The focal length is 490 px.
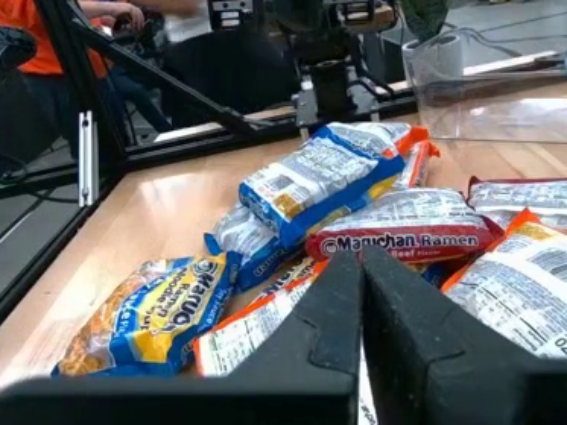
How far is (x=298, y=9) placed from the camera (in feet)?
1.688

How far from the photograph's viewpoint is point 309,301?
7.9 centimetres

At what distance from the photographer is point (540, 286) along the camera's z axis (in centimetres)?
26.1

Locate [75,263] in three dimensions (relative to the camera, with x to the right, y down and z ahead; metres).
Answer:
(-0.223, 0.054, 0.541)

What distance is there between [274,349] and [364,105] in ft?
2.272

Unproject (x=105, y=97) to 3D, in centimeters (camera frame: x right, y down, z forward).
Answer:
(-25.3, -16.4, 70.6)

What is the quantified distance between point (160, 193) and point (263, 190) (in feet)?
0.920

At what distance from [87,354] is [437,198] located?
0.909 ft

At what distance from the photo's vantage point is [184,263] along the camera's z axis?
1.351ft

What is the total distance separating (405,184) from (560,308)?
20.8cm

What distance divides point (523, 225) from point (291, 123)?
1.476ft

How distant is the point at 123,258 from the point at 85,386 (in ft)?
1.673

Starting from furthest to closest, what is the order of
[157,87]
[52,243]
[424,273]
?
[157,87], [52,243], [424,273]

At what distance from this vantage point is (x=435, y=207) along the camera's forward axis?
0.353 meters

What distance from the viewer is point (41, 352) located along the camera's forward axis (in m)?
0.415

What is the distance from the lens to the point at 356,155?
1.361 ft

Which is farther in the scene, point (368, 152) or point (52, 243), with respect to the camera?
point (52, 243)

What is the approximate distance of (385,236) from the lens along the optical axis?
1.111 ft

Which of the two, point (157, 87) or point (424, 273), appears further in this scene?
point (157, 87)

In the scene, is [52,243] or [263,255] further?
[52,243]

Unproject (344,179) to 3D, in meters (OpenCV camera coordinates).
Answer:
(0.048, -0.026, 0.388)

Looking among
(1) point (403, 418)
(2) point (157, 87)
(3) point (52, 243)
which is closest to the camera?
(1) point (403, 418)

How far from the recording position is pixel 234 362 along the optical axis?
27.9 cm
